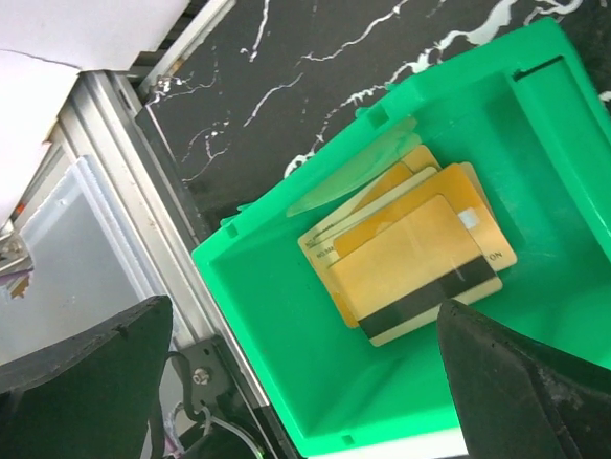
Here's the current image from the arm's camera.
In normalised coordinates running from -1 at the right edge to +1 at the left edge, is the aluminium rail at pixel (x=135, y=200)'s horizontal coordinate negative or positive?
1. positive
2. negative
1
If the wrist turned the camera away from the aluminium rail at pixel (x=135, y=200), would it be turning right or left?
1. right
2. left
1
